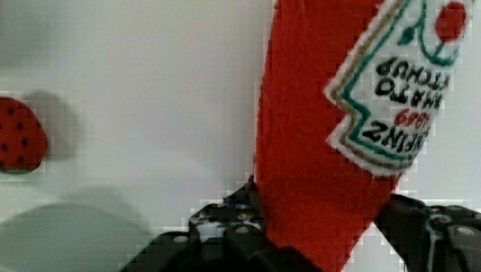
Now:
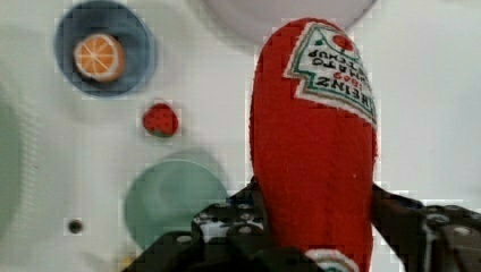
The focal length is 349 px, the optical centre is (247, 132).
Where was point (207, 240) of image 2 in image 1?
on the gripper
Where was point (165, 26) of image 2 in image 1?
out of view
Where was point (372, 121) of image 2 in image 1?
moved
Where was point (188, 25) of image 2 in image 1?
out of view
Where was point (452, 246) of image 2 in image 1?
on the gripper
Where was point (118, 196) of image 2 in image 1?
out of view
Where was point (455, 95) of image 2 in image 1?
out of view
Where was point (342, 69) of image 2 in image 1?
moved
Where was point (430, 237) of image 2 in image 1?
on the gripper
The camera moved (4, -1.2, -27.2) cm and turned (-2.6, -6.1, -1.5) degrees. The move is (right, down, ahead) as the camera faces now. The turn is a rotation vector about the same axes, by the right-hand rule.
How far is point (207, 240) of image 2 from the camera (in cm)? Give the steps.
In image 1: it moves with the camera, so can't triangulate
Depth: about 11.0 cm
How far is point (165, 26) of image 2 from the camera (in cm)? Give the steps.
In image 1: out of view, so can't triangulate
Depth: about 44.4 cm
